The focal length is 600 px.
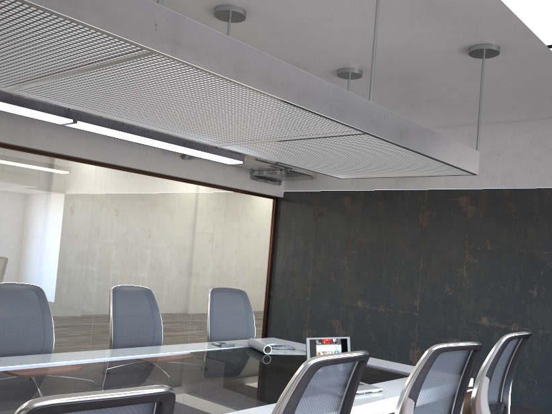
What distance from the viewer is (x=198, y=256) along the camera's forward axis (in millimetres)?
8432

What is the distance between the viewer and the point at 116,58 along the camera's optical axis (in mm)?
2661

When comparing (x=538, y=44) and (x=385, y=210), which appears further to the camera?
(x=385, y=210)

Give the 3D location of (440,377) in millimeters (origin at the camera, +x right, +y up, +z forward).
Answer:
(815, -849, 2956)

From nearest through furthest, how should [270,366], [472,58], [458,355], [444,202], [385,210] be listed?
1. [458,355]
2. [270,366]
3. [472,58]
4. [444,202]
5. [385,210]

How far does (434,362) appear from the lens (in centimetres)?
287

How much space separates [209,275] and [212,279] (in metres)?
0.07

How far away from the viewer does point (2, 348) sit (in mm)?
3861

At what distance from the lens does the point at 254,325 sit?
5.50m

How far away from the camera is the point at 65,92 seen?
11.1 ft

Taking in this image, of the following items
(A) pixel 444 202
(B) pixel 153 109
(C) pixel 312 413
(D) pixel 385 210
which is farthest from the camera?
(D) pixel 385 210

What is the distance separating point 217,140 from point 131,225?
3502 mm

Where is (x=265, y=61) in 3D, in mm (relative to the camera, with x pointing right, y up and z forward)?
(-52, 718, 2984)

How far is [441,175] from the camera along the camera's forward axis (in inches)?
202

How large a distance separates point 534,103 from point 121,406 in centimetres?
621

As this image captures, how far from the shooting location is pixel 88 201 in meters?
7.13

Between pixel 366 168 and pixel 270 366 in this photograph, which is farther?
pixel 366 168

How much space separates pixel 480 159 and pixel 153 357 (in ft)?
16.9

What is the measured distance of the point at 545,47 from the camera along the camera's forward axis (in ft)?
16.1

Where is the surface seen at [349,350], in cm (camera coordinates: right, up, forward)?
(46, -89, 372)

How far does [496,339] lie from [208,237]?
13.3 feet

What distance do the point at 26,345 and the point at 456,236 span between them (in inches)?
213

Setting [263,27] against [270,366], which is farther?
[263,27]
